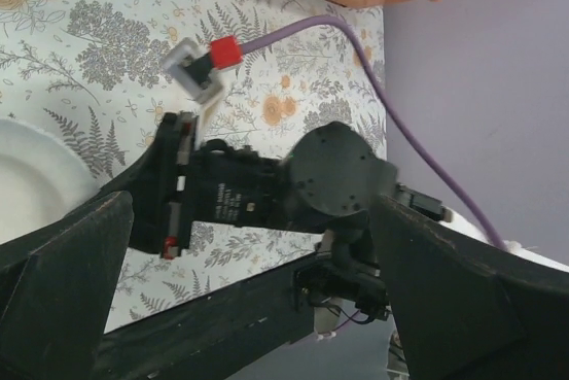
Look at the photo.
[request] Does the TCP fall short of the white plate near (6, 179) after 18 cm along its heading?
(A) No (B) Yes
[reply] A
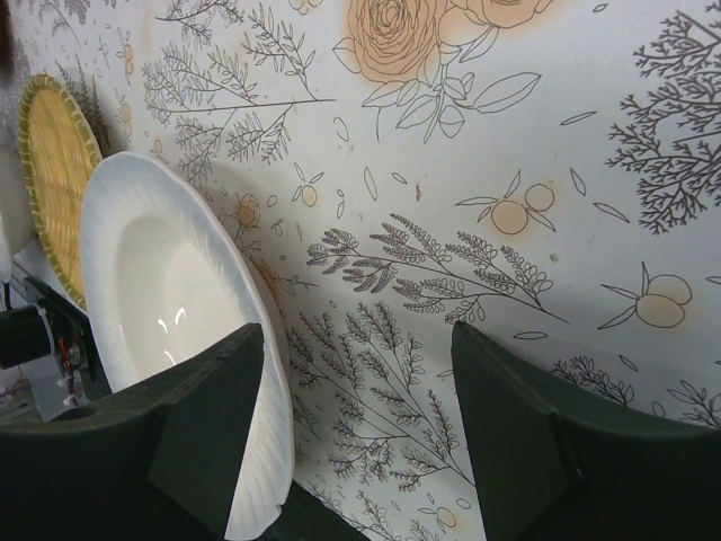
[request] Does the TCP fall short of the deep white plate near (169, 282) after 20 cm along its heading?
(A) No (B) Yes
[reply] A
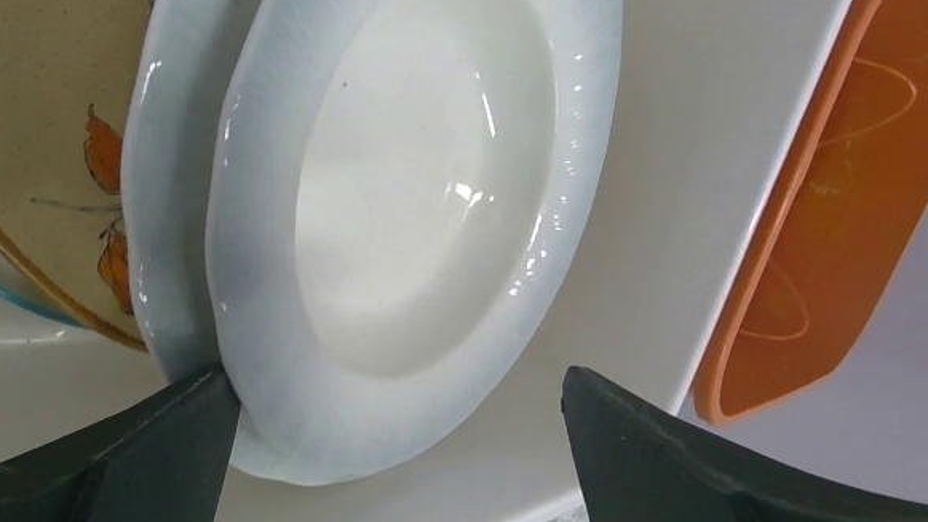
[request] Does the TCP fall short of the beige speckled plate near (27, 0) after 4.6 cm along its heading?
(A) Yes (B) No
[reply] A
